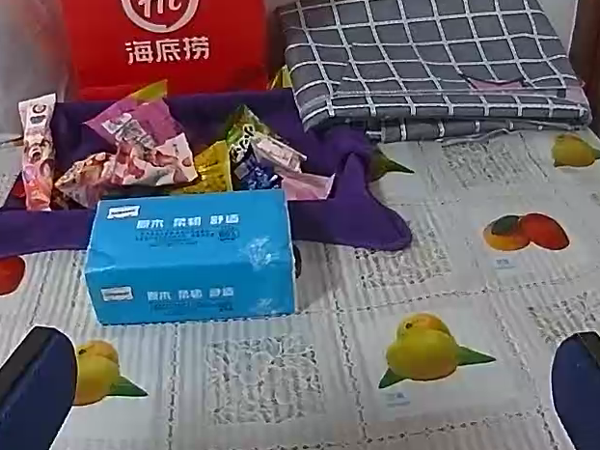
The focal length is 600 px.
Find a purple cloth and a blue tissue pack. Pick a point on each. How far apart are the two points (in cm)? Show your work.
Purple cloth: at (348, 218), depth: about 50.3 cm
Blue tissue pack: at (177, 258), depth: about 41.3 cm
Gap in the image plane: about 12.9 cm
Depth gap = 50.3 - 41.3 = 9.0 cm
Straight-line distance = sqrt(gap in the image plane^2 + depth gap^2) = sqrt(12.9^2 + 9.0^2) = 15.7 cm
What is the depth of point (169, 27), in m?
0.63
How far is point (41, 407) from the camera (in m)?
0.09
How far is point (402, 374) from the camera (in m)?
0.39
